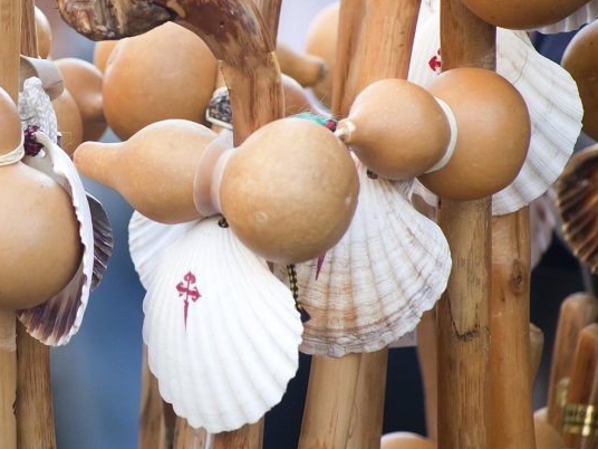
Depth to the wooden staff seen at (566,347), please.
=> I'd estimate 1087 mm.
